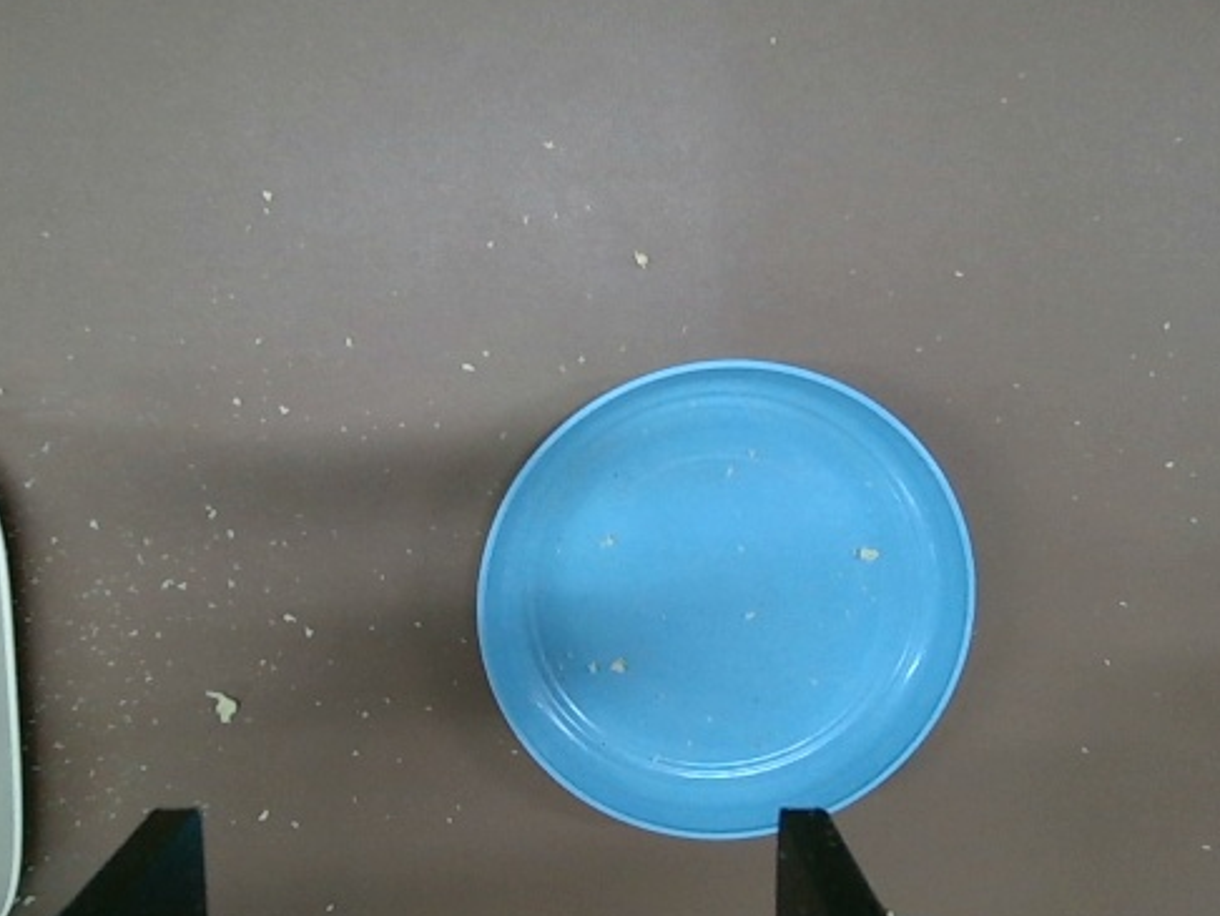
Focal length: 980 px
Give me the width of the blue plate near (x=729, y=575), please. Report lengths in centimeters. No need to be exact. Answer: That'd be about 20cm.
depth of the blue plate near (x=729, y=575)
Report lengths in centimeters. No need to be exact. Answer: That's 40cm.
